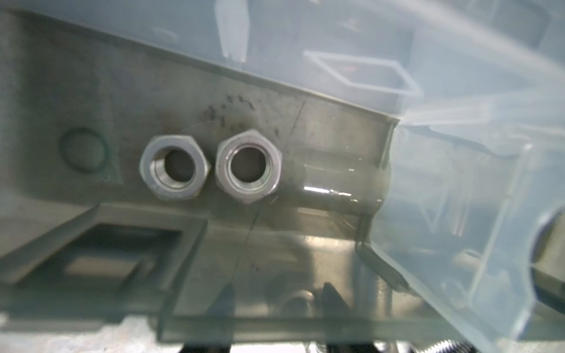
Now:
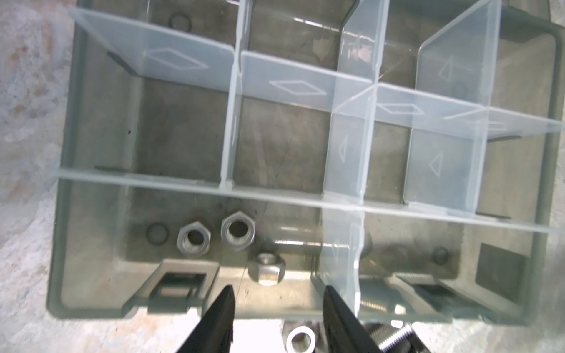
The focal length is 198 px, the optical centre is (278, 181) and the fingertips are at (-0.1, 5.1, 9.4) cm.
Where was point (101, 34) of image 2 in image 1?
out of view
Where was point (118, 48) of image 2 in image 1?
out of view
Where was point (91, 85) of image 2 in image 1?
out of view
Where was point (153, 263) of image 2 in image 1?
[78, 205]
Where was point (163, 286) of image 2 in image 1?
[77, 254]
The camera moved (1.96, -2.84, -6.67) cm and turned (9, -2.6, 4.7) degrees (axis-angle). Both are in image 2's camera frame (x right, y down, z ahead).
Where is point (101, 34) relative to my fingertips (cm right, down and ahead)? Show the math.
In image 1: out of view, so can't triangulate
Depth by eye ≈ 9.6 cm
Right of the camera ≈ -8.5 cm
Down from the camera ≈ -6.7 cm
From the fingertips = (right, down, depth) - fingertips = (-8.5, -6.7, 9.6) - (-0.1, 5.1, 9.4) = (-8.4, -11.8, 0.2) cm
Between the fingers? no
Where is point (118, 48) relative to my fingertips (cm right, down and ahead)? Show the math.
In image 1: out of view, so can't triangulate
Depth by eye ≈ 10.6 cm
Right of the camera ≈ -8.5 cm
Down from the camera ≈ -6.7 cm
From the fingertips = (right, down, depth) - fingertips = (-8.5, -6.7, 10.6) - (-0.1, 5.1, 9.4) = (-8.4, -11.8, 1.2) cm
Between the fingers? no
